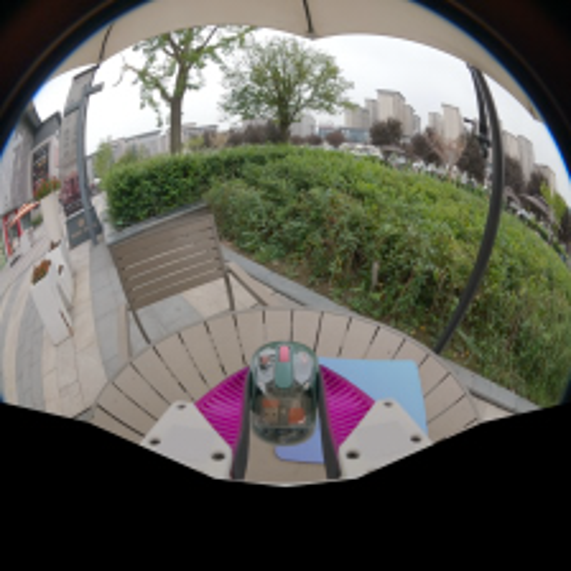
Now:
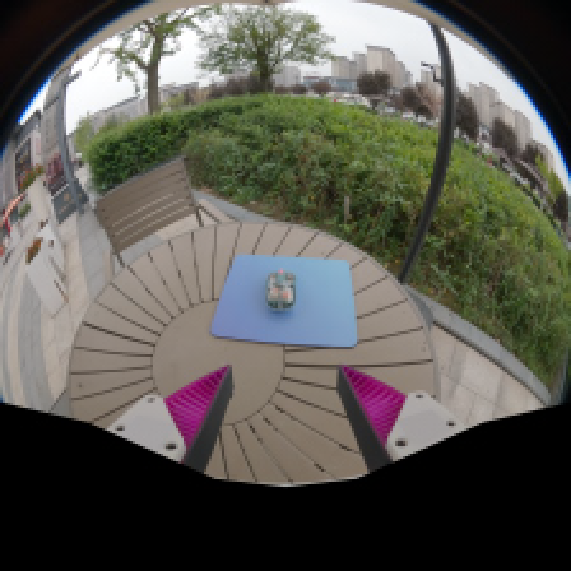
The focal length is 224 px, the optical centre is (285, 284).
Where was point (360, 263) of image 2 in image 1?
[425, 361]
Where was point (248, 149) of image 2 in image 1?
[272, 204]
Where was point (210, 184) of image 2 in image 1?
[230, 238]
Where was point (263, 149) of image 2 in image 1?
[288, 205]
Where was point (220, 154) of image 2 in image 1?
[243, 207]
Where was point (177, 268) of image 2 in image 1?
[219, 363]
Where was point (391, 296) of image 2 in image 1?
[453, 394]
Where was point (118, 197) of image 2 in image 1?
[138, 246]
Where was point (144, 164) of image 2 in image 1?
[162, 206]
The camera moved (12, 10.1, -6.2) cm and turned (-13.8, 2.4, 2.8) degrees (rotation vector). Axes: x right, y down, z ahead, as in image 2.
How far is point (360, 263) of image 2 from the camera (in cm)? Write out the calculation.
Same point in image 1: (425, 361)
Lens distortion: too large to triangulate
Estimated depth ≈ 49.6 cm
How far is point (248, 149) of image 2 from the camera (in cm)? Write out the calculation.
Same point in image 1: (272, 204)
Lens distortion: too large to triangulate
Estimated depth ≈ 210.8 cm
